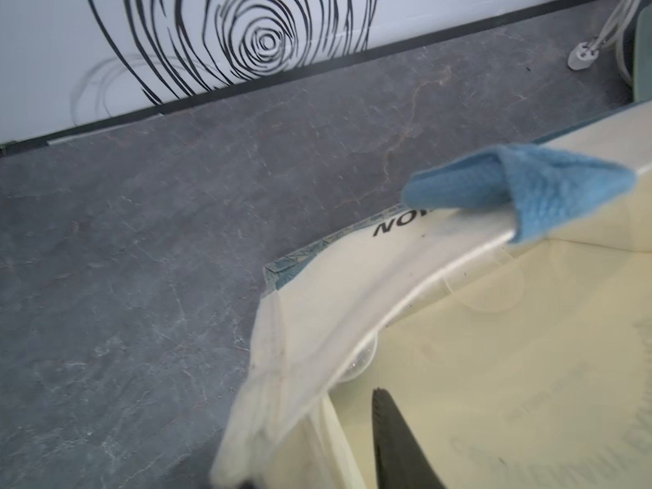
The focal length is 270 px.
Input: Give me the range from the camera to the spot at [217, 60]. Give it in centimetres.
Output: 36 centimetres
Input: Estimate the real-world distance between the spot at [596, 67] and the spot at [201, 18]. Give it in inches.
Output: 22 inches
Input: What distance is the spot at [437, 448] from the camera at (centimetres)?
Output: 20 centimetres
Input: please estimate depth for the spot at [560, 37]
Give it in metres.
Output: 0.41 metres
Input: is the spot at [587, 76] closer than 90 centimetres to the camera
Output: Yes
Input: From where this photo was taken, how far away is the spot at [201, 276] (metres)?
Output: 0.30 metres
